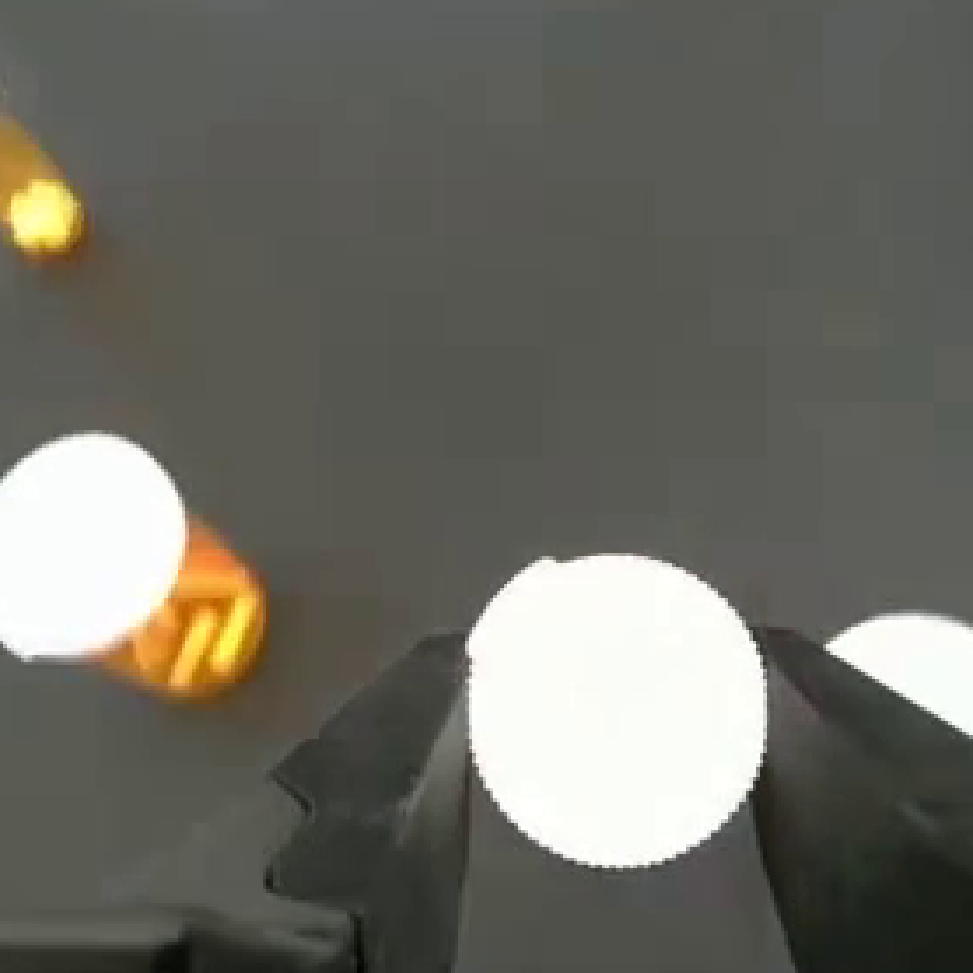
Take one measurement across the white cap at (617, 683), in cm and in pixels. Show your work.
Physical size ≈ 2.6 cm
Opposite edges: (617, 558), (617, 866)
Size in the image = 866 - 558 = 308 px
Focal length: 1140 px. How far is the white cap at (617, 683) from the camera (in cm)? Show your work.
Distance = focal length · physical size / size in the image = 1140 · 2.6 / 308 = 9.6 cm
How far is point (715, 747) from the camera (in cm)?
9.6
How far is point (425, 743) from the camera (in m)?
0.08
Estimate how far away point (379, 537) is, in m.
0.30
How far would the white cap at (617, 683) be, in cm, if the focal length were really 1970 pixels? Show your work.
Distance = focal length · physical size / size in the image = 1970 · 2.6 / 308 = 16.6 cm
